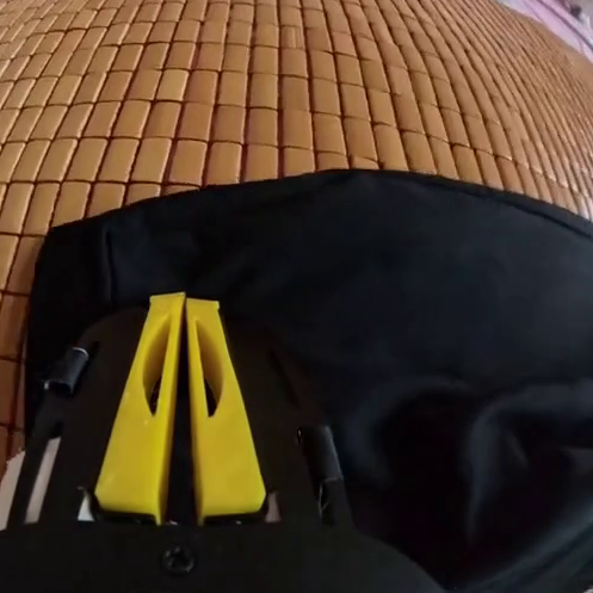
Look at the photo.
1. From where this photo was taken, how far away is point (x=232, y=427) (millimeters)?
Approx. 74 millimeters.
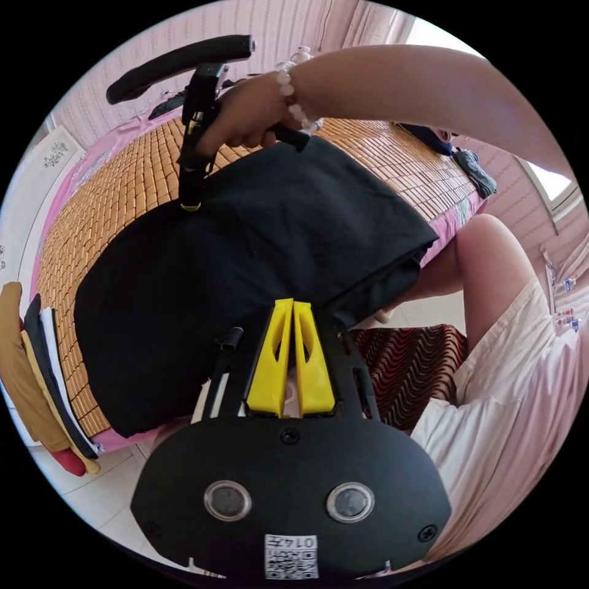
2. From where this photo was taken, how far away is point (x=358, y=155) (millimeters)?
Approx. 309 millimeters.
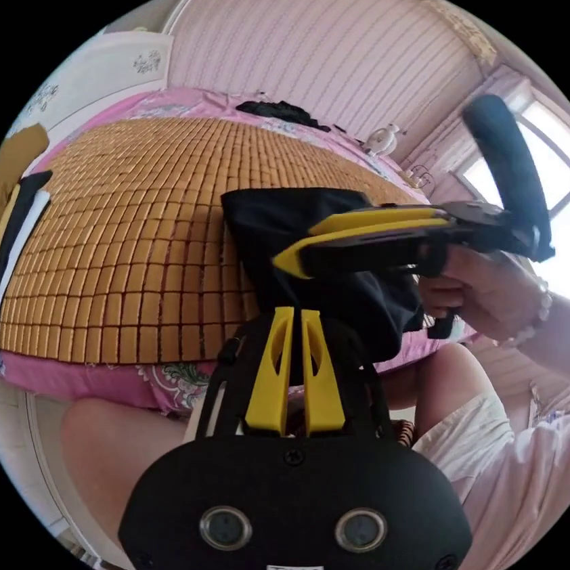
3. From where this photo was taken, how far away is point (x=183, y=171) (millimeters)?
Approx. 361 millimeters.
